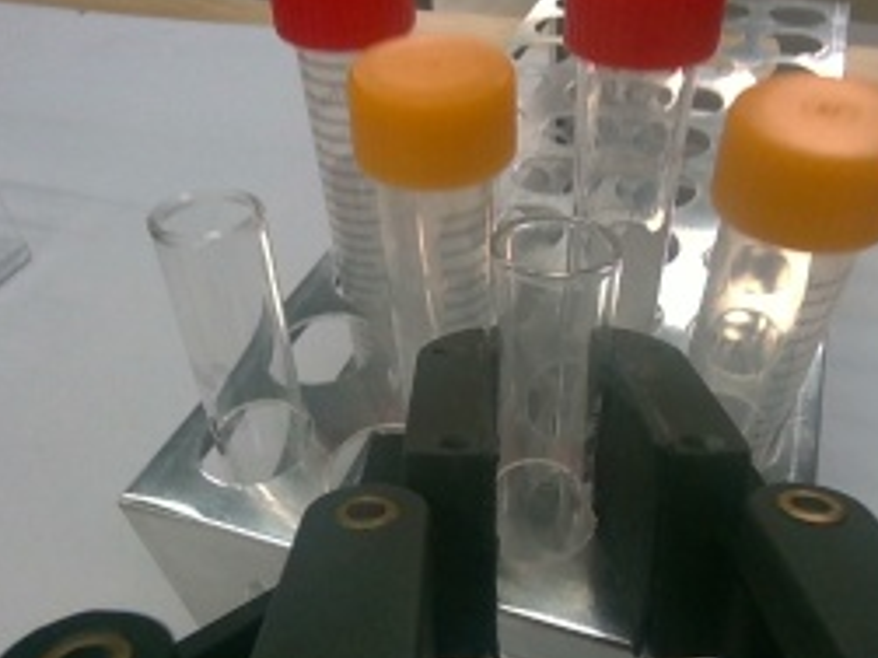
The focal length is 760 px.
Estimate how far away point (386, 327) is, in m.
0.142
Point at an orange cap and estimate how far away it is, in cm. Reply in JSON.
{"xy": [820, 148], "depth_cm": 7.5}
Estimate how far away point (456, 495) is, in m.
0.078
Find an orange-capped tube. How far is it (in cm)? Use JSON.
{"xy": [432, 78], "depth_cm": 8.9}
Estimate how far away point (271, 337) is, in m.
0.114
